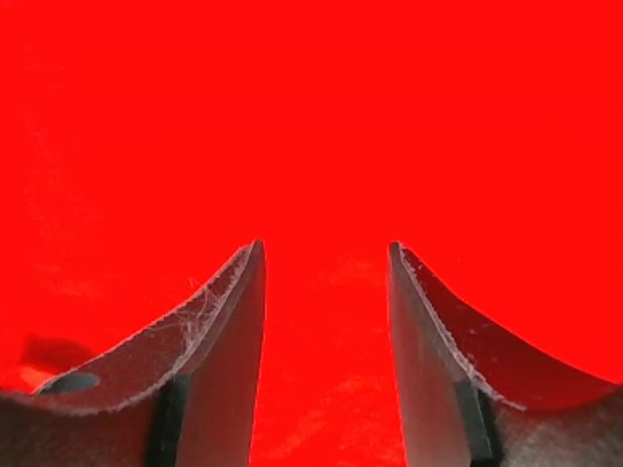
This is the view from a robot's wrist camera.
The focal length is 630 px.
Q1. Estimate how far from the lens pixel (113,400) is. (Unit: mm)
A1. 68 millimetres.

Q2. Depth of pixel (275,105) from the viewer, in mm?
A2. 249 millimetres.

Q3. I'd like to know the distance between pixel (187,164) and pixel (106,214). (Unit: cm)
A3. 5.9 centimetres.

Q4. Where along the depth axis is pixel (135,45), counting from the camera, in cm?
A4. 27.2 centimetres.

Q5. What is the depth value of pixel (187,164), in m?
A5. 0.279 metres.

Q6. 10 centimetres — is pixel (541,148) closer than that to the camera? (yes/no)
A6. No.

